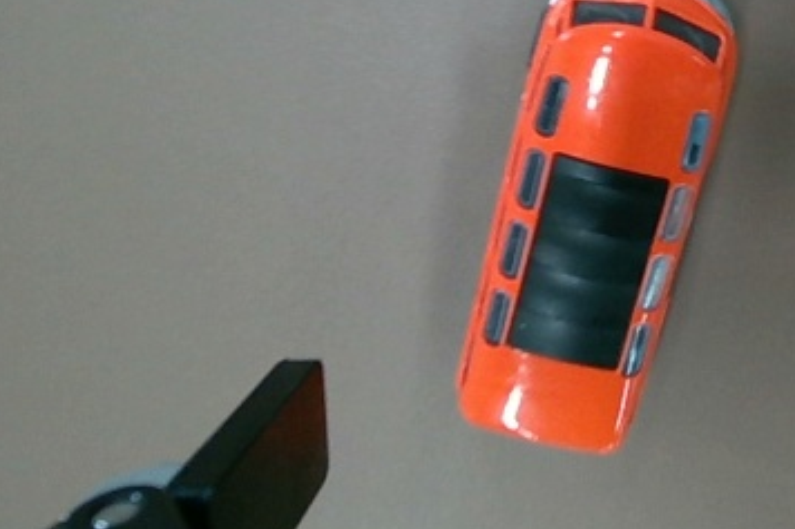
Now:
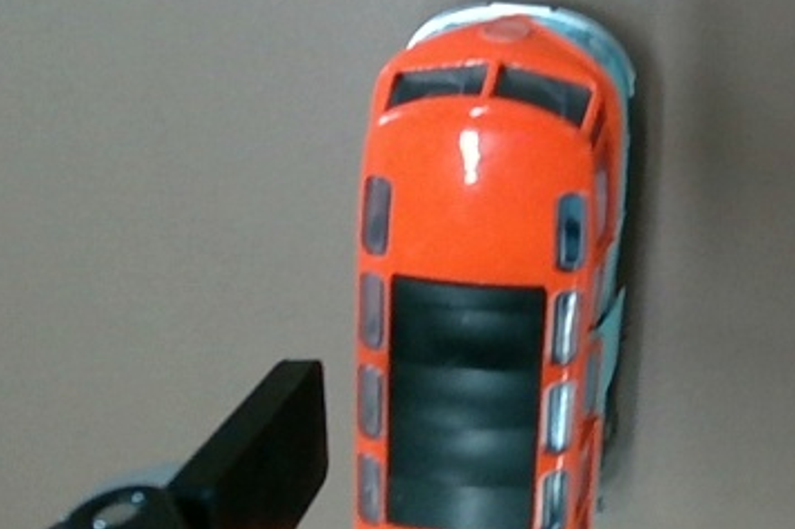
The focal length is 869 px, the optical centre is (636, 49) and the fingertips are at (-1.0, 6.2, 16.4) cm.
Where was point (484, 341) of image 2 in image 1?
[613, 214]
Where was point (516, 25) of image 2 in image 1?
out of view
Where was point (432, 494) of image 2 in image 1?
[547, 327]
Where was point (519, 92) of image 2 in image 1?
[670, 29]
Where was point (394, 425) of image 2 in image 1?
[529, 269]
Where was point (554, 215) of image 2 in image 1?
[688, 126]
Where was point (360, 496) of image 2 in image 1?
[487, 323]
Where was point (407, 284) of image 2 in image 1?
[564, 162]
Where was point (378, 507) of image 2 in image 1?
[502, 331]
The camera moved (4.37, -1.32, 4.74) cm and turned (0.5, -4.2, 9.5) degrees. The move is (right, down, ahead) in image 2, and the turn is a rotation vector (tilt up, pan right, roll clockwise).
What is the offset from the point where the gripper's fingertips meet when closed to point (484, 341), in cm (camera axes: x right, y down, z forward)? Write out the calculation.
Same point in image 1: (613, 214)
Lens distortion: small
With the camera's turn undone = (613, 214) rotated by (-0.5, 4.2, -9.5) degrees = (705, 218)
Parallax in x = 705 - 484 = 221 px
Pixels from centre = 705 - 636 = 69 px
Depth = (focal length · move right - pixels from centre · move ahead) / parallax = (869 · 4.37 - 69 · 4.74) / 221 = (3797.53 - 327.06) / 221 = 3470.47 / 221 = 15.7 cm
Right of the camera = (x - centre x) · depth / focal length = (484 - 636) · 15.7 / 869 = -2.7 cm
Down from the camera = (y - centre y) · depth / focal length = (341 - 49) · 15.7 / 869 = 5.3 cm
Offset = (right, down, depth) - fingertips = (-2.7, 5.3, 15.7) - (-1.0, 6.2, 16.4) = (-1.7, -0.9, -0.7) cm
Would closing now pinch that exact spot? maybe
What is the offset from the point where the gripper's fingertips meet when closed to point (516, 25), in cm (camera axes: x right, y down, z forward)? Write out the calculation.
Same point in image 1: out of view, so can't triangulate
Depth ≈ 17.5 cm
Right of the camera = (x - centre x) · depth / focal length = (516 - 636) · 17.5 / 869 = -2.4 cm
Down from the camera = (y - centre y) · depth / focal length = (25 - 49) · 17.5 / 869 = -0.5 cm
Offset = (right, down, depth) - fingertips = (-2.4, -0.5, 17.5) - (-1.0, 6.2, 16.4) = (-1.4, -6.7, 1.1) cm
Would closing now pinch that exact spot? no
